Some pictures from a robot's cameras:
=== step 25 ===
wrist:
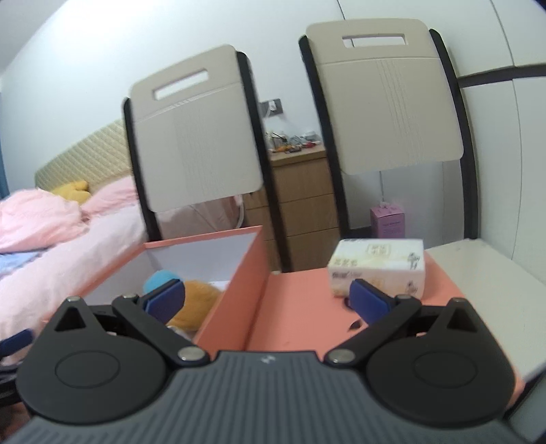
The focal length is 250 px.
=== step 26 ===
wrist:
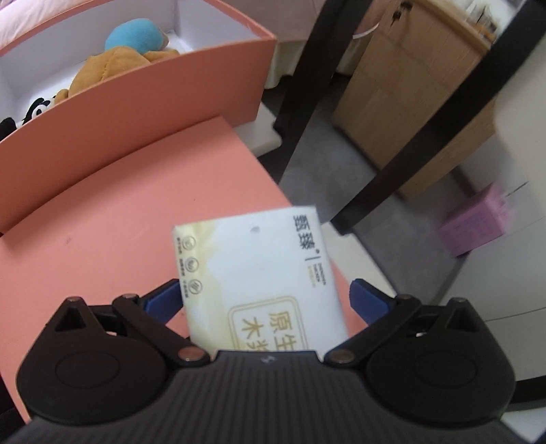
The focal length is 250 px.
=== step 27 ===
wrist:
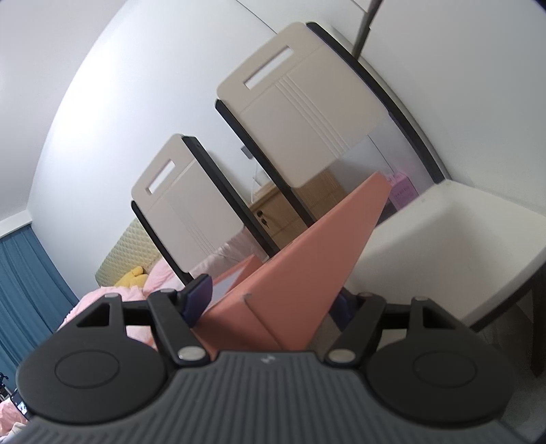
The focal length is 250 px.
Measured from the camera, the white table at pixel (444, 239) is 12.7 inches away.
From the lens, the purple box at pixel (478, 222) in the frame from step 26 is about 24.5 inches away.
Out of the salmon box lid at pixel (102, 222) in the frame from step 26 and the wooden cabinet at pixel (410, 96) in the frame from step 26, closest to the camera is the salmon box lid.
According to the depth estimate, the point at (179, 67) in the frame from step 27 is 56.0 inches from the camera.
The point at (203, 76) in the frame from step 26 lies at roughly 7.5 inches from the camera.
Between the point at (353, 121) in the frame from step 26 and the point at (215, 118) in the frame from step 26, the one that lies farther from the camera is the point at (353, 121) in the frame from step 26.
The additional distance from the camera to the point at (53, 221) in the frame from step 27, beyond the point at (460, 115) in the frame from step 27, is 77.2 inches.
